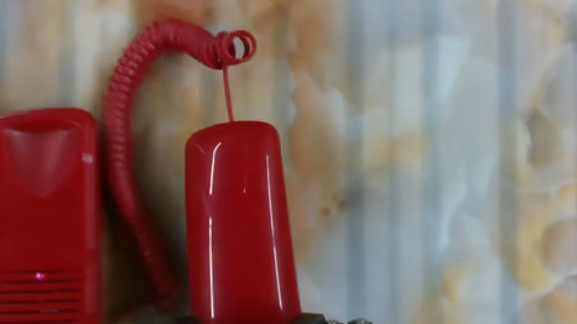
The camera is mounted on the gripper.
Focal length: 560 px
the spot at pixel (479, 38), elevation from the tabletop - 0 millimeters
